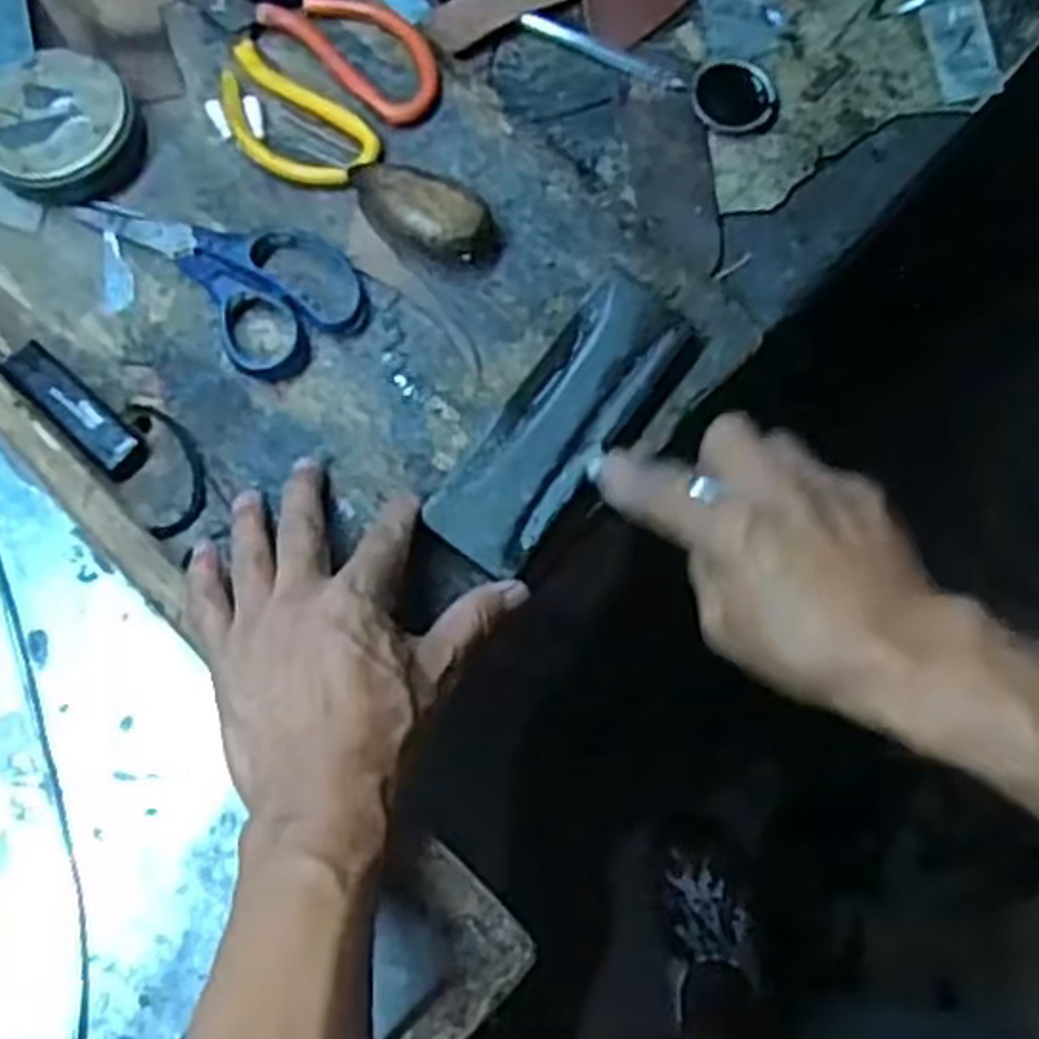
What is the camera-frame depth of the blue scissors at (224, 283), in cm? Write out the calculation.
Edges: (95, 203), (281, 381)
Physical span across the view ~ 12.6 cm
Apparent span = sqrt((281 - 95)**2 + (381 - 203)**2) = 257 px
Focal length ~ 1120 px
Depth = focal length * physical span / apparent span = 1120 * 12.6 / 257 = 54.9 cm
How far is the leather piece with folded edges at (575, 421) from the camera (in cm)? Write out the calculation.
Edges: (662, 302), (462, 557)
Physical span across the view ~ 14.8 cm
Apparent span = sqrt((662 - 462)**2 + (557 - 302)**2) = 324 px
Depth = focal length * physical span / apparent span = 1120 * 14.8 / 324 = 51.2 cm
